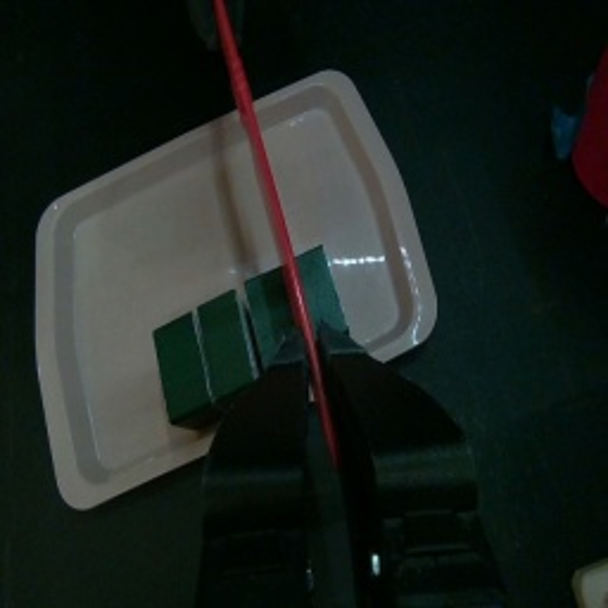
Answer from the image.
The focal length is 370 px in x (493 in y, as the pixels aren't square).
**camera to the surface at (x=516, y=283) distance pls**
205 millimeters

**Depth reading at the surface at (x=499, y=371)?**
193 millimeters

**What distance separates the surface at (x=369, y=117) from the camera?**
232 millimeters

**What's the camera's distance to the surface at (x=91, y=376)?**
226 millimeters

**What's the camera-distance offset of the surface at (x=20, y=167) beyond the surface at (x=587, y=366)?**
95 millimeters

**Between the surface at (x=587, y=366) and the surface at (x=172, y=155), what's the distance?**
263 millimeters

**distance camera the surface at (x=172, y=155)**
252 millimeters

